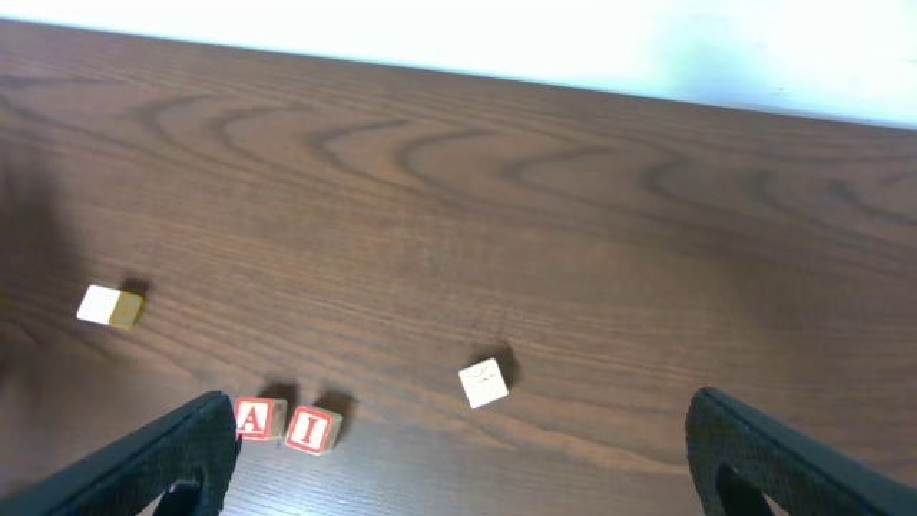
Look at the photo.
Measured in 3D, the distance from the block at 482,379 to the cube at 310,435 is 140 mm.
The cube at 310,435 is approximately 36 mm in width.
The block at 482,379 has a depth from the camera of 364 mm.
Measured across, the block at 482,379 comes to 31 mm.
